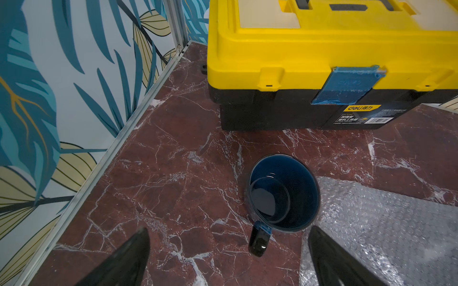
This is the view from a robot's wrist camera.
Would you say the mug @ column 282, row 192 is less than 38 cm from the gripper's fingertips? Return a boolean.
true
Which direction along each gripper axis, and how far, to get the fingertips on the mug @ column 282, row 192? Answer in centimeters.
9.2 right, 10.5 down, 14.5 forward
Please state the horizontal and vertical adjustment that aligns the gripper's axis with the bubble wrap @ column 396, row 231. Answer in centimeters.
27.2 right, 14.8 down
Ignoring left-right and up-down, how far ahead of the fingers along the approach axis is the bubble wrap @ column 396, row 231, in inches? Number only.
4.2
